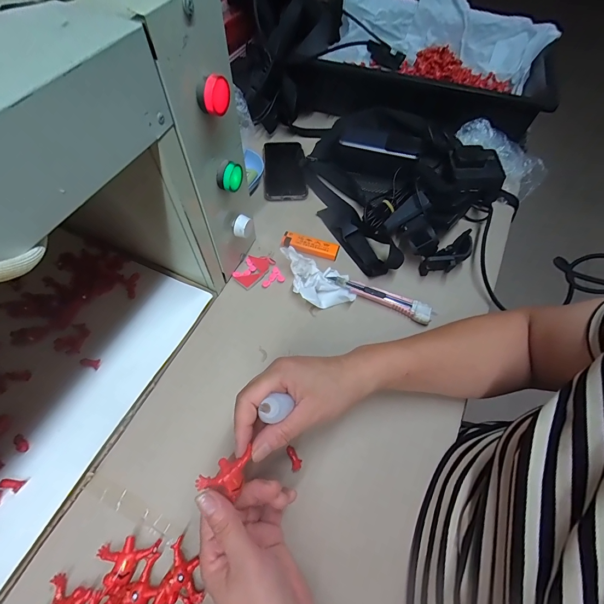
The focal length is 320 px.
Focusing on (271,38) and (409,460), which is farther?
(271,38)

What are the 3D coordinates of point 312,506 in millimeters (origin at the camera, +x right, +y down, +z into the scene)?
(10, 195, 307)

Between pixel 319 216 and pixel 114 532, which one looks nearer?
pixel 114 532

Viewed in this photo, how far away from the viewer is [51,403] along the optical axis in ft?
1.094

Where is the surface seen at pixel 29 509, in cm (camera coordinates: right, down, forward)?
(-24.4, 18.5, 28.8)

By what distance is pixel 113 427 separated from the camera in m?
0.327

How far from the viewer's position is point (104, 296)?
0.396 meters

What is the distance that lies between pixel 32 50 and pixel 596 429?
0.386m

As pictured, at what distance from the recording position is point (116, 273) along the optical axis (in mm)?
410

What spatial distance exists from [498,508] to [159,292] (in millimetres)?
399

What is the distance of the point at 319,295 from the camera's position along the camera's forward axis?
415 millimetres

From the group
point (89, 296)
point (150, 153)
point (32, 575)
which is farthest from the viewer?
point (89, 296)

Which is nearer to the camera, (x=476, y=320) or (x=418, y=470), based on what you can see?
(x=418, y=470)

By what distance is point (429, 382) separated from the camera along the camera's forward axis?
32.2cm

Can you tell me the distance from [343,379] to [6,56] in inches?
11.58

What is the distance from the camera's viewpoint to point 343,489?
315 mm

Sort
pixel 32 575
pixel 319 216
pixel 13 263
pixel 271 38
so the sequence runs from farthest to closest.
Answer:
pixel 271 38 > pixel 319 216 > pixel 32 575 > pixel 13 263

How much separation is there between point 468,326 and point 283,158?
0.403 m

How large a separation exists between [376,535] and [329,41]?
3.149 ft

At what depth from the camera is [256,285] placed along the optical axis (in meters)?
0.429

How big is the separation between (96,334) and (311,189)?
0.372 meters

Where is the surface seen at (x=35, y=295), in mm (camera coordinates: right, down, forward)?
(-325, -8, 394)

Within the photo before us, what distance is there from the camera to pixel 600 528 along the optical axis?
0.177 metres
